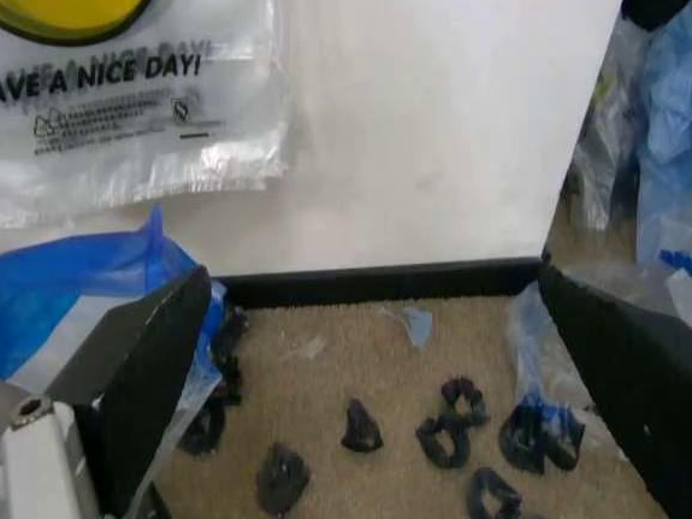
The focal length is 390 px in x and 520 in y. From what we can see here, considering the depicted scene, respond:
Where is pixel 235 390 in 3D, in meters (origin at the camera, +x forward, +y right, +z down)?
(0.514, -0.148, 0.132)

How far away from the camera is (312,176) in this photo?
1.575 ft

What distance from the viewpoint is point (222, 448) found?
47.1 centimetres

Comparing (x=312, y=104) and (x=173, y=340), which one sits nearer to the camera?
(x=173, y=340)

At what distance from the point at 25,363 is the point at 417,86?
0.384m

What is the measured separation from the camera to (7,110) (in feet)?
1.120

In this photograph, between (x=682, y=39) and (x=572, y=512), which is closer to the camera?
(x=572, y=512)

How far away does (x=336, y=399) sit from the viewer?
1.658 ft

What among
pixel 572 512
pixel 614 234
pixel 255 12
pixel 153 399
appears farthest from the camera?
pixel 614 234

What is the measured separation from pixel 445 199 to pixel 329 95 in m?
0.185

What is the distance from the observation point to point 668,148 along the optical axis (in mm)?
586

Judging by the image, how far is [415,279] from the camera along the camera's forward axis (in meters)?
0.575

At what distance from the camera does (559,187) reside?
509 millimetres

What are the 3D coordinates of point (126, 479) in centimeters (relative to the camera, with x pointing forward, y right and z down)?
(7.2, -4.2, 3.2)

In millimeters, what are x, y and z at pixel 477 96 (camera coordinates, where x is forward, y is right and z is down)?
(440, 146, -135)

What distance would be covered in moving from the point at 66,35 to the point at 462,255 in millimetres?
493

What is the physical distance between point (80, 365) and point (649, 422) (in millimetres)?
116

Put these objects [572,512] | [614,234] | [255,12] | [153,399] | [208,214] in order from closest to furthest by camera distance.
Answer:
1. [153,399]
2. [255,12]
3. [572,512]
4. [208,214]
5. [614,234]

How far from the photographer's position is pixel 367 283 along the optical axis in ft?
1.883

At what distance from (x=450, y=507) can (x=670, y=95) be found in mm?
531

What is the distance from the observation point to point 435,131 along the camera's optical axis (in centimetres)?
45.9

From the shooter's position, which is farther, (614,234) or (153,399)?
(614,234)

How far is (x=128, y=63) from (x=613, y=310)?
406 millimetres
